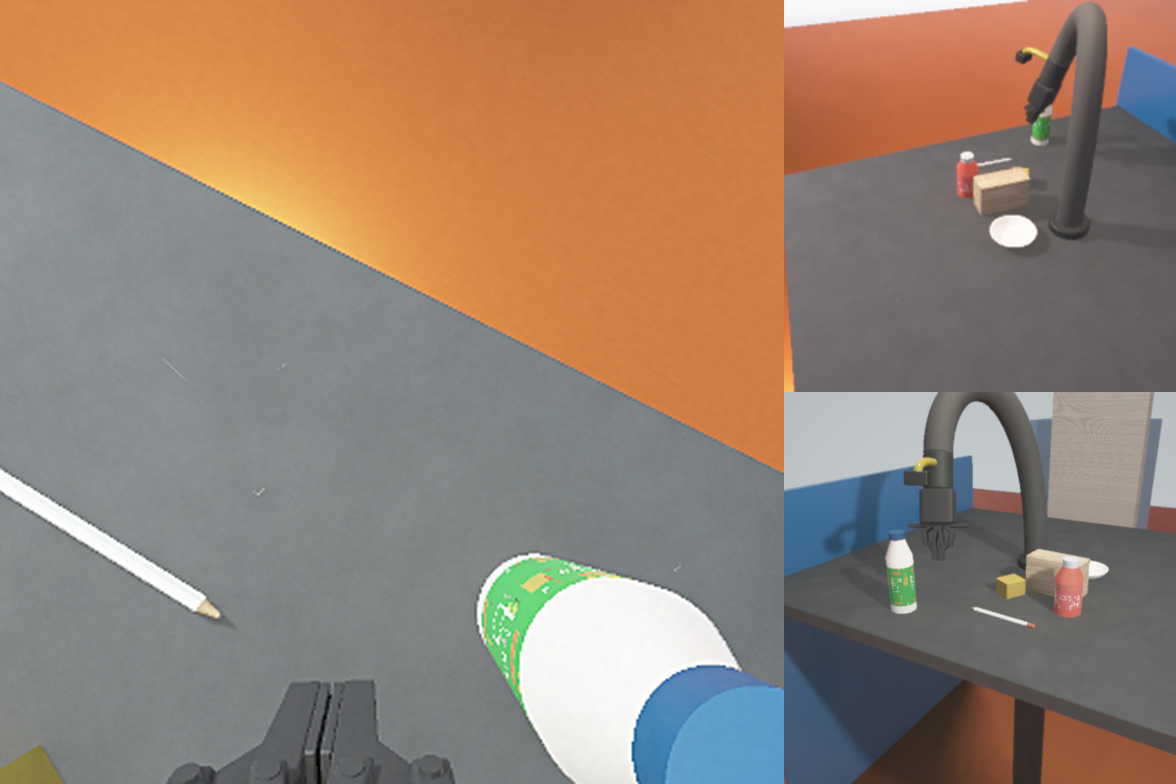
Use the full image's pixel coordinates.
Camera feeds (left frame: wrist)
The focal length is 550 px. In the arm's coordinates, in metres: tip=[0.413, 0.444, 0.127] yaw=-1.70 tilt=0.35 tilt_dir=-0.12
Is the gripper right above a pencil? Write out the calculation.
Pencil: at (77, 527)
Where the gripper would land: (366, 636)
Gap right in the picture: about -0.119 m
Gap up in the picture: about 0.049 m
Picture right, in the arm's axes = (cos(yaw), sin(yaw)) = (cos(-1.70), sin(-1.70)) = (-0.129, -0.992)
Picture up, in the arm's axes = (-sin(yaw), cos(yaw)) = (0.992, -0.129)
Move = gap right * picture right + gap up * picture up = -0.119 * (-0.129, -0.992) + 0.049 * (0.992, -0.129) = (0.064, 0.112) m
Goal = tip + move = (0.413, 0.444) + (0.064, 0.112) = (0.477, 0.556) m
Length of the move = sqrt(0.064^2 + 0.112^2) = 0.129 m
Lined up (within 0.02 m)? 0.129 >= 0.02, so no
